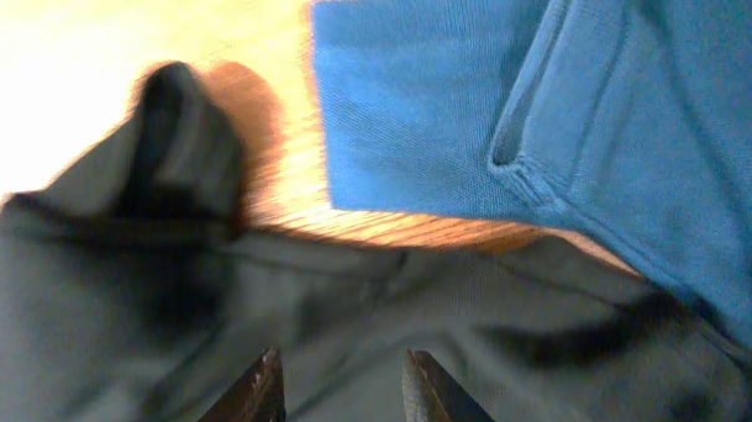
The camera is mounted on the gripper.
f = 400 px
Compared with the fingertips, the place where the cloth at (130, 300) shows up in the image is higher.
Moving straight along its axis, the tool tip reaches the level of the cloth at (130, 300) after 0.05 metres.
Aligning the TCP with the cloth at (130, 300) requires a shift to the left.
